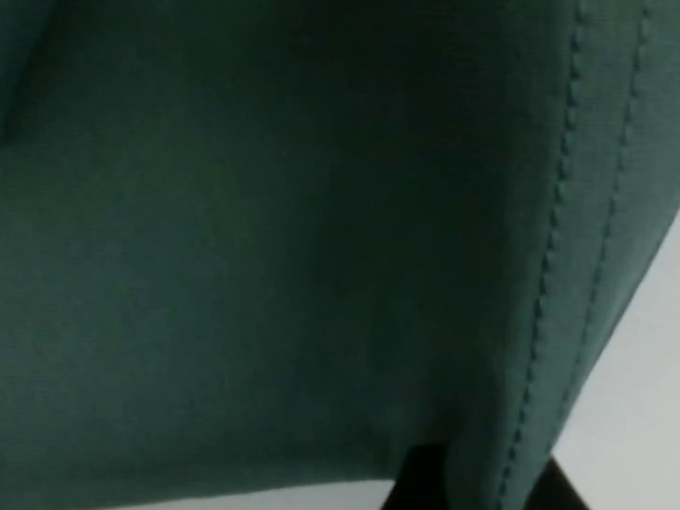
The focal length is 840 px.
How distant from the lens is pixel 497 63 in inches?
3.89

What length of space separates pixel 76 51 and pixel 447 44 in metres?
0.044

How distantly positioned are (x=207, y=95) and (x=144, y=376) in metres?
0.046

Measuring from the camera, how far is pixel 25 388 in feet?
0.430

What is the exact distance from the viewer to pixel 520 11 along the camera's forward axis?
0.312ft

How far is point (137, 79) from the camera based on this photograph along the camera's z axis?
107 mm

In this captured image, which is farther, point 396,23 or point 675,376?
point 675,376

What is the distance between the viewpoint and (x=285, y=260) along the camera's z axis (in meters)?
0.122

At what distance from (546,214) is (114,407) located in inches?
2.84

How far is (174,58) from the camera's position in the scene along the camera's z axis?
4.15 inches

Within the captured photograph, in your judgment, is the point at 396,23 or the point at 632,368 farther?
the point at 632,368

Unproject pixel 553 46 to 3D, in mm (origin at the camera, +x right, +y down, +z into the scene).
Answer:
(25, -24, 96)

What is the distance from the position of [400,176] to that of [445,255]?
0.012m

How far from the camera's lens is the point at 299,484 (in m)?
0.141

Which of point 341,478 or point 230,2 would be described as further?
point 341,478

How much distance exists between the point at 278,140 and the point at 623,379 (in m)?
0.070

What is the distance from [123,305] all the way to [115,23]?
40 mm

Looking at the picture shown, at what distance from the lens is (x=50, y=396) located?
132 mm

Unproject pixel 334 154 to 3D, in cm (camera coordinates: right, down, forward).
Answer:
(-0.1, -1.3, 11.2)

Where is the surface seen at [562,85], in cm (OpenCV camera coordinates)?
(2.6, -2.0, 9.8)

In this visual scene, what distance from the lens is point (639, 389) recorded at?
13.7 centimetres
